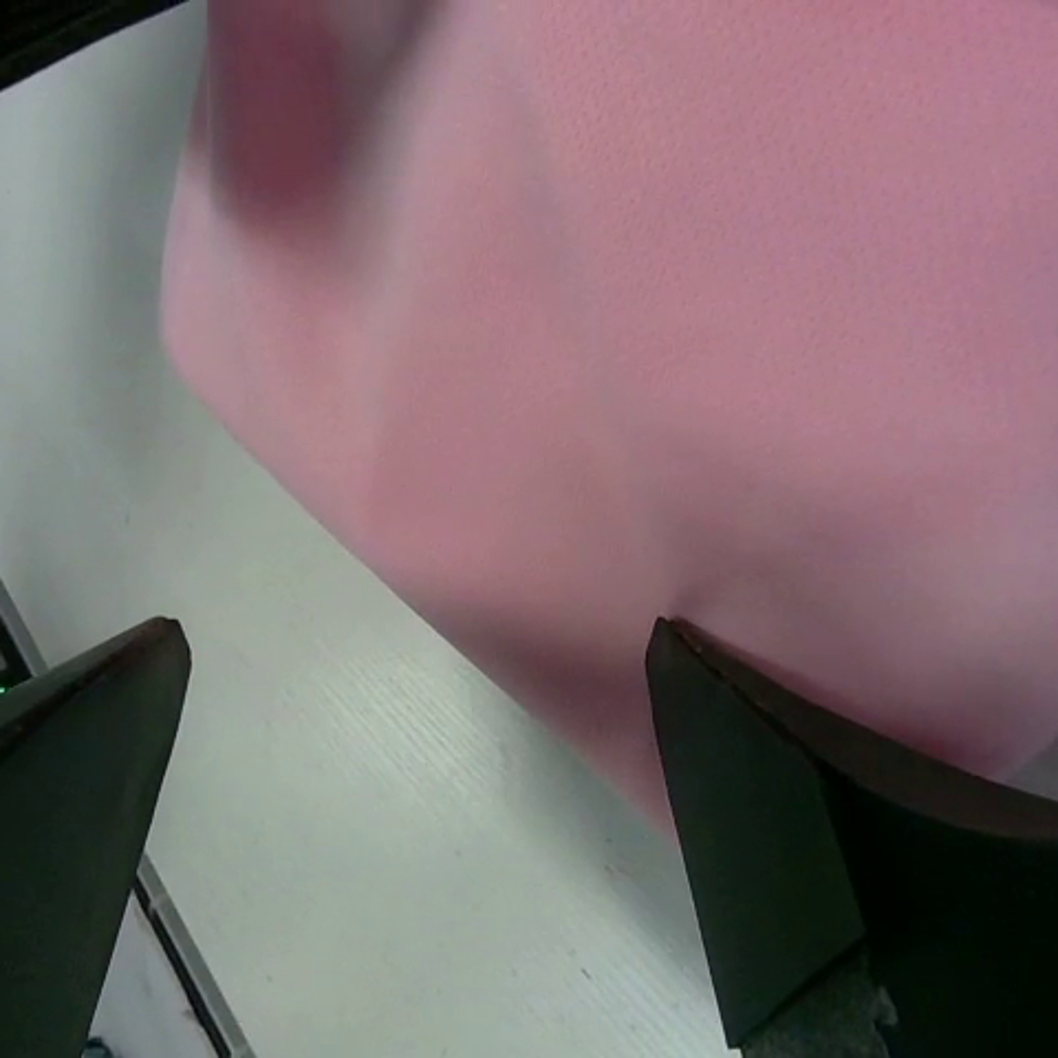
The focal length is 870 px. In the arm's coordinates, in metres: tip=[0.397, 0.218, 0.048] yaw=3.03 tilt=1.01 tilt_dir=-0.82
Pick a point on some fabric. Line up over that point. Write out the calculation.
Fabric: pixel (735, 318)
Going straight down, the gripper lands at: (541, 599)
Offset right in the image ≈ 0.036 m
Offset up in the image ≈ 0.054 m
Image right, in the arm's axes = (cos(yaw), sin(yaw)) = (cos(3.03), sin(3.03)) = (-0.994, 0.111)
Image up, in the arm's axes = (-sin(yaw), cos(yaw)) = (-0.111, -0.994)
Move = offset right × image right + offset up × image up = 0.036 × (-0.994, 0.111) + 0.054 × (-0.111, -0.994) = (-0.042, -0.050) m
Target = tip + move = (0.397, 0.218) + (-0.042, -0.050) = (0.355, 0.168) m
Distance to move = √((-0.042)² + (-0.050)²) = 0.065 m
Already lined up (within 0.02 m)? 0.065 ≥ 0.02, so no
